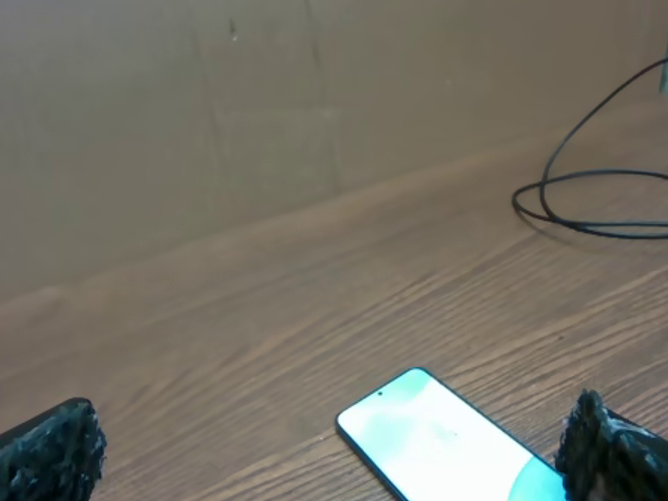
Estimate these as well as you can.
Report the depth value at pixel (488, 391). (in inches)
About 12.8 inches.
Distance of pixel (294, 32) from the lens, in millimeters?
About 585 millimeters.
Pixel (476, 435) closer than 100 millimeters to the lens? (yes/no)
No.
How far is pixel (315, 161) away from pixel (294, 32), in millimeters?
About 160 millimeters.
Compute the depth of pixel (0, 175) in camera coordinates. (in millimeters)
About 508 millimeters.
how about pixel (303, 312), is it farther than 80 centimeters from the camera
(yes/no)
No.
